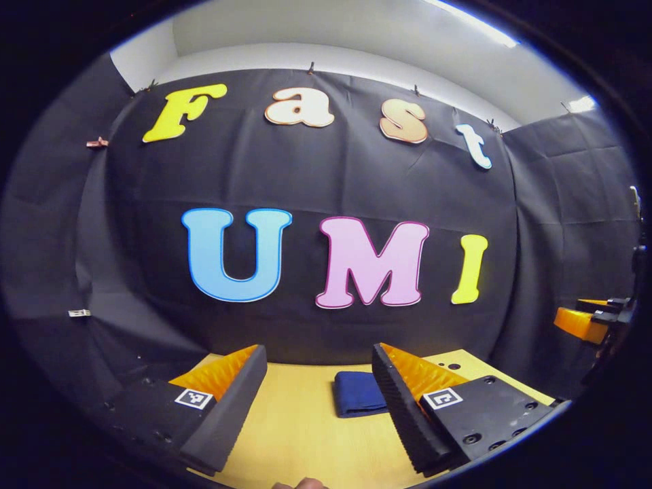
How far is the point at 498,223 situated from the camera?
2.237 ft

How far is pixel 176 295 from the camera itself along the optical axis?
0.56 m

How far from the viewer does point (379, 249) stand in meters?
0.61

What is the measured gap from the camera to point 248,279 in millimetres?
578

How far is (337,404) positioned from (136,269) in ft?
2.63

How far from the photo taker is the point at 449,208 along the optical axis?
649 mm

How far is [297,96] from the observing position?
0.61 m

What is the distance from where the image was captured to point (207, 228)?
55.6cm

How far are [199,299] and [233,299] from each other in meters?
0.12

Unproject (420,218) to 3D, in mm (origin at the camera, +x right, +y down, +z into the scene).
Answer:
(298, -94, 633)

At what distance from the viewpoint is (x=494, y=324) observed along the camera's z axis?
701mm

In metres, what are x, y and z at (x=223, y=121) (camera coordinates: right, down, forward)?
(-0.341, -0.472, 0.562)

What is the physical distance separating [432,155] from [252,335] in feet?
3.05

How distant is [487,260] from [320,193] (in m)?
0.69

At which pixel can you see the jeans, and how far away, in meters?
(359, 394), 0.485 meters
